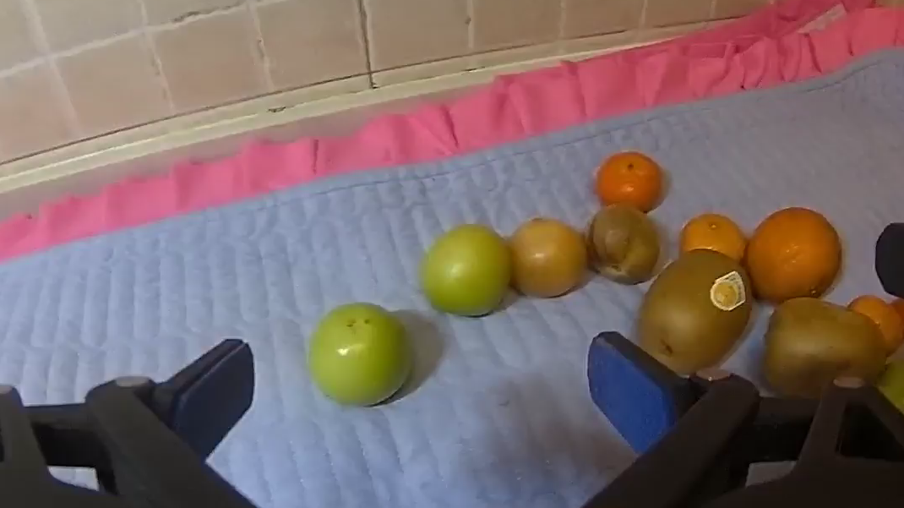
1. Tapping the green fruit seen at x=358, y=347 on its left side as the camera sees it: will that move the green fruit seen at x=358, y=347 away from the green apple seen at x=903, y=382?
No
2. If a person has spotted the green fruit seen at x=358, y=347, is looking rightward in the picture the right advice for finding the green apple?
Yes
